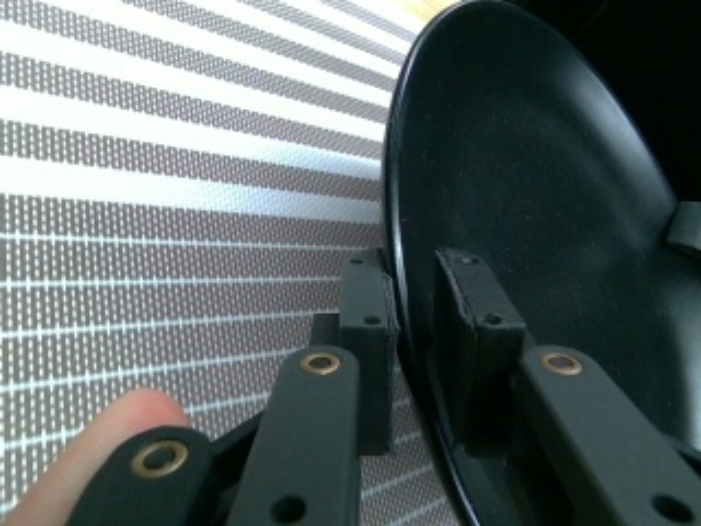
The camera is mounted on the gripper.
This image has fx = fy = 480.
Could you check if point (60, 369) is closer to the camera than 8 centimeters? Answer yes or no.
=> No
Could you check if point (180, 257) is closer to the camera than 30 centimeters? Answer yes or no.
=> Yes
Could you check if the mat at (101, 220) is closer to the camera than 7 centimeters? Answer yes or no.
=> No
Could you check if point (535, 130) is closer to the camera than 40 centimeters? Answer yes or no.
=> Yes
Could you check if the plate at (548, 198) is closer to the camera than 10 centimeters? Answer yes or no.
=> No
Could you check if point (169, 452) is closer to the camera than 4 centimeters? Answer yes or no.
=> No
